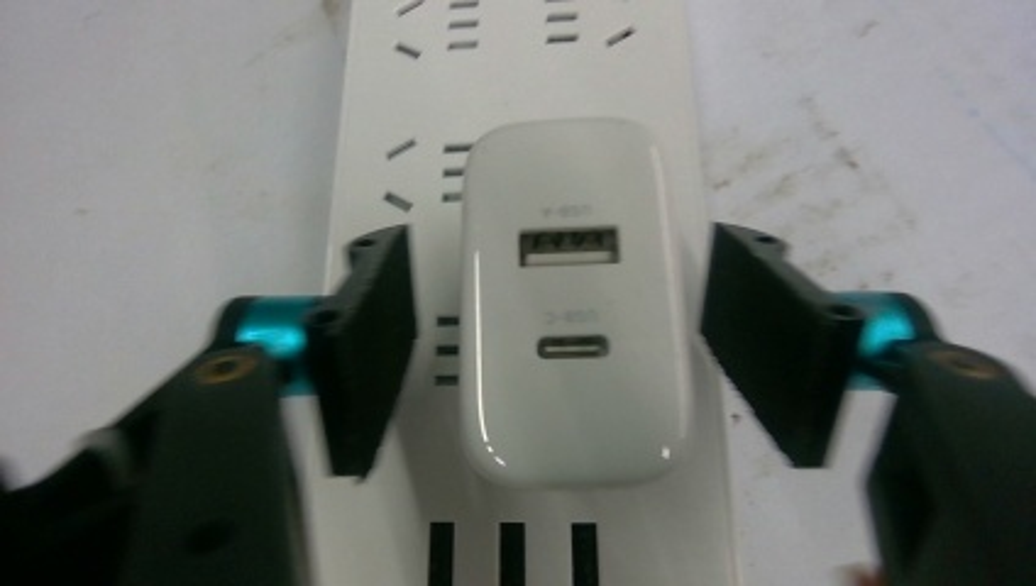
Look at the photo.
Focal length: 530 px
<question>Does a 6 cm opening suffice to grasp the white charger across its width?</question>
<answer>Yes</answer>
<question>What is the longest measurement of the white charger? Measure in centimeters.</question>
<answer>6.6</answer>
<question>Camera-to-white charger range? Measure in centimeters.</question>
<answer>9.4</answer>
